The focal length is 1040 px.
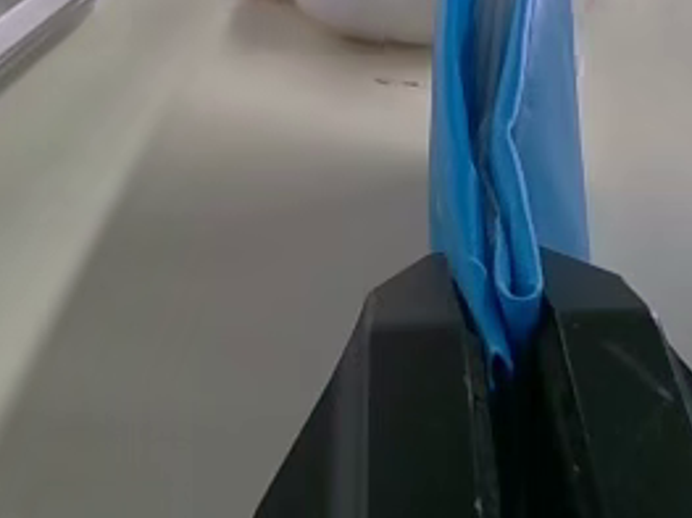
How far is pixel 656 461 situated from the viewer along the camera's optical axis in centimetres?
6.5

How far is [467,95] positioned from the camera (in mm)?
101

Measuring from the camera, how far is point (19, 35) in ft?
0.783

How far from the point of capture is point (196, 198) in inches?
9.58

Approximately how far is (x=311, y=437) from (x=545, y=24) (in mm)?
61

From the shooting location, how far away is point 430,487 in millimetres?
64

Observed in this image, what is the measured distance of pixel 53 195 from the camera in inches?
9.35

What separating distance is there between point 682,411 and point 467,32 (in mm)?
57

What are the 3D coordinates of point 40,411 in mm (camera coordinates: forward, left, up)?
(186, 54, -27)

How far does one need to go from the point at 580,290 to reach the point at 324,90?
0.219 m

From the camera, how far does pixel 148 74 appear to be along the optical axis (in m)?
0.288

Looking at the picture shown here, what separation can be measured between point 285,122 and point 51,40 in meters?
0.072

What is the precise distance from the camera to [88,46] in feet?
0.967

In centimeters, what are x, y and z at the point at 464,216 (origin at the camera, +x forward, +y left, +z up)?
(8.6, -1.0, 0.4)

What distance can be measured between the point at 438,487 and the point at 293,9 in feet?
0.927

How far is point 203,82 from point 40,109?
46mm

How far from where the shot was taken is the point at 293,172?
25.7 centimetres

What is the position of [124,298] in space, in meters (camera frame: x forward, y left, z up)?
(0.213, 0.045, -0.008)
